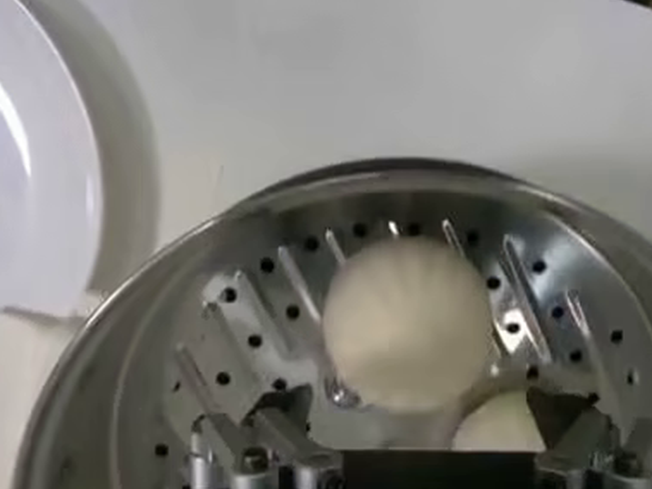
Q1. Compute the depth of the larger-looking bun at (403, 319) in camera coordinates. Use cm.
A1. 22.2 centimetres

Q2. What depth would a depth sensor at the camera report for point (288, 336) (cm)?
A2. 27.4 centimetres

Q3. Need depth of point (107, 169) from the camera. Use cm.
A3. 41.2 centimetres

